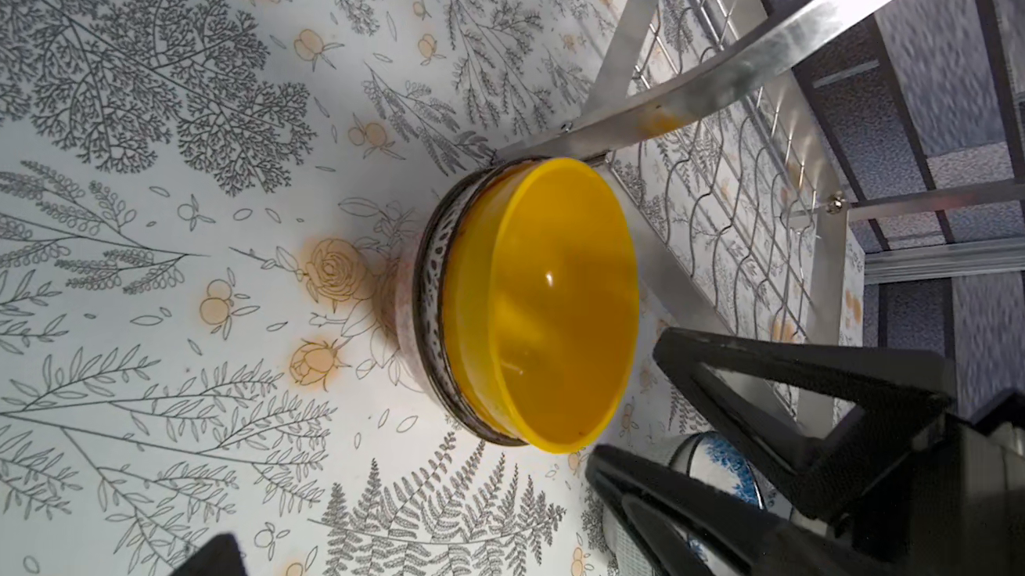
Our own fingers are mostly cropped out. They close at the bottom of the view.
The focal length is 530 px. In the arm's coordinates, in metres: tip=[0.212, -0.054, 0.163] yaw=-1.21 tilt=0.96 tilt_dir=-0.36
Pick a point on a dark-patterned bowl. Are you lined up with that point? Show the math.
Dark-patterned bowl: at (439, 276)
Spot straight below the gripper: (227, 455)
Error right in the image ~ 0.052 m
Error up in the image ~ 0.063 m
Image right, in the arm's axes = (cos(yaw), sin(yaw)) = (cos(-1.21), sin(-1.21)) = (0.353, -0.936)
Image up, in the arm's axes = (-sin(yaw), cos(yaw)) = (0.936, 0.353)
Move = error right * image right + error up * image up = 0.052 * (0.353, -0.936) + 0.063 * (0.936, 0.353) = (0.077, -0.026) m
New position = tip + move = (0.212, -0.054) + (0.077, -0.026) = (0.289, -0.080) m
Length of the move = sqrt(0.077**2 + (-0.026)**2) = 0.081 m
Lined up (within 0.02 m)? 0.081 >= 0.02, so no
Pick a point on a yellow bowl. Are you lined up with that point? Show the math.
Yellow bowl: at (550, 302)
Spot straight below the gripper: (227, 455)
Error right in the image ~ 0.127 m
Error up in the image ~ 0.060 m
Image right, in the arm's axes = (cos(yaw), sin(yaw)) = (cos(-1.21), sin(-1.21)) = (0.353, -0.936)
Image up, in the arm's axes = (-sin(yaw), cos(yaw)) = (0.936, 0.353)
Move = error right * image right + error up * image up = 0.127 * (0.353, -0.936) + 0.060 * (0.936, 0.353) = (0.101, -0.098) m
New position = tip + move = (0.212, -0.054) + (0.101, -0.098) = (0.313, -0.152) m
Length of the move = sqrt(0.101**2 + (-0.098)**2) = 0.141 m
Lined up (within 0.02 m)? 0.141 >= 0.02, so no
